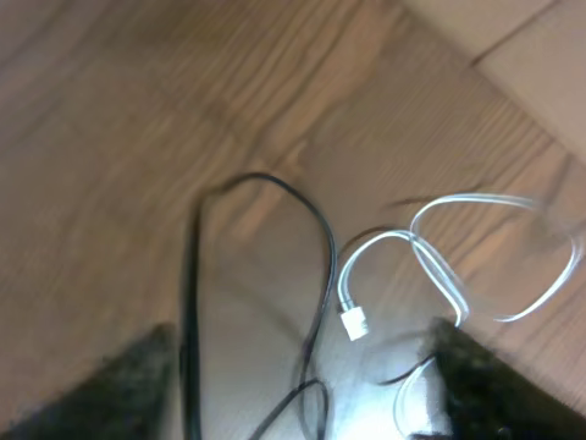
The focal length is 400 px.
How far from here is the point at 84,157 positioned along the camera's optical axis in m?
0.333

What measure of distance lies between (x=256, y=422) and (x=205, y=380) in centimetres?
5.6

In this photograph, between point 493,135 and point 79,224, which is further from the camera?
point 493,135

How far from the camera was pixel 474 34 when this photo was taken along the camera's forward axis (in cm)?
33.4

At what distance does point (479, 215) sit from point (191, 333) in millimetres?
274

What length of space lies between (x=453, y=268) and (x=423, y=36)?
21.3 centimetres

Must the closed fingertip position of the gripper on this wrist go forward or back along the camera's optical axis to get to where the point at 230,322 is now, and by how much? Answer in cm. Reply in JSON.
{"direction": "forward", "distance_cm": 24.2}

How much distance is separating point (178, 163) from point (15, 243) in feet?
0.490

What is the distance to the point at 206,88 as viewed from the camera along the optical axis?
0.343 m

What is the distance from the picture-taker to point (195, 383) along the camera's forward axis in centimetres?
33.3

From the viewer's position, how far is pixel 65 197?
0.330m

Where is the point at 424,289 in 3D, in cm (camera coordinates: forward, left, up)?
(35.1, -11.6, -6.1)

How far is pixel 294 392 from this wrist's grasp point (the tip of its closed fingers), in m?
0.269

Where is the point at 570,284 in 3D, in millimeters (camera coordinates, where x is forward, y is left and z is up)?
(362, -256, -59)

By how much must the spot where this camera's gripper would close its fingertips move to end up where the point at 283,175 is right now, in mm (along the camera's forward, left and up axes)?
(250, 8, 73)

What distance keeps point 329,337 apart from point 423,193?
15.2 cm

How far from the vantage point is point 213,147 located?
1.121 feet

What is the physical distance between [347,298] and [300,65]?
20.9cm

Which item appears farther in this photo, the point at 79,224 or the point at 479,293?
the point at 479,293

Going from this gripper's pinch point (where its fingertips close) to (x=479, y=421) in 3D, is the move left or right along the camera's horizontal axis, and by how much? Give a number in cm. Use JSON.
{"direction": "right", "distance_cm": 3.1}

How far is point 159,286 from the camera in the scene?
334 millimetres

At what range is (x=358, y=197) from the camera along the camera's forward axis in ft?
1.146

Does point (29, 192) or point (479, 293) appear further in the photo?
point (479, 293)

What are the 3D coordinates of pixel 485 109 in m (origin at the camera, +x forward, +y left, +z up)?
(0.361, -0.177, 0.102)

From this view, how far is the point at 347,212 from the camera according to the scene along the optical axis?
0.348 meters
